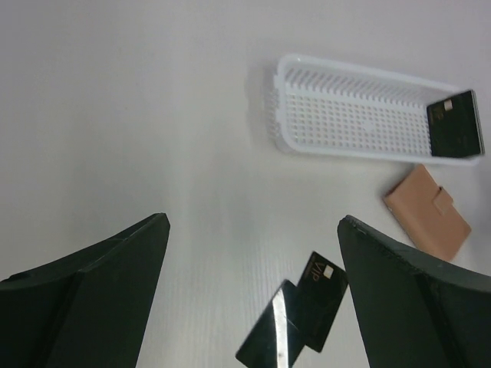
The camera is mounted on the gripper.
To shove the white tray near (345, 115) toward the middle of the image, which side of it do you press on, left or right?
right
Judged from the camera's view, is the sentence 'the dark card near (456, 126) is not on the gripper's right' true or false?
false
